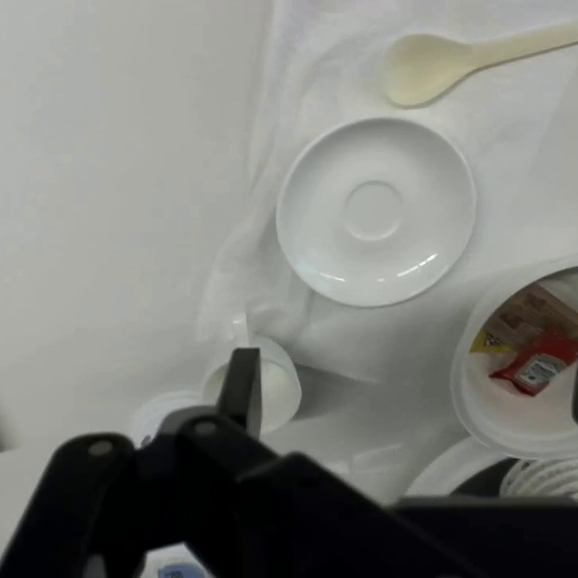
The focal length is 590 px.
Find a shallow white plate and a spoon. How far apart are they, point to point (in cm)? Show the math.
Shallow white plate: pixel (379, 193), depth ≈ 35.3 cm
Spoon: pixel (429, 61), depth ≈ 32.4 cm
Gap across the image ≈ 7.2 cm
Depth gap = 35.3 - 32.4 = 2.9 cm
Distance = sqrt(gap across the image^2 + depth gap^2) = sqrt(7.2^2 + 2.9^2) = 7.8 cm
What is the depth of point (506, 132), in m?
0.348
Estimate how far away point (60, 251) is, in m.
0.364
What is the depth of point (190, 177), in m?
0.348
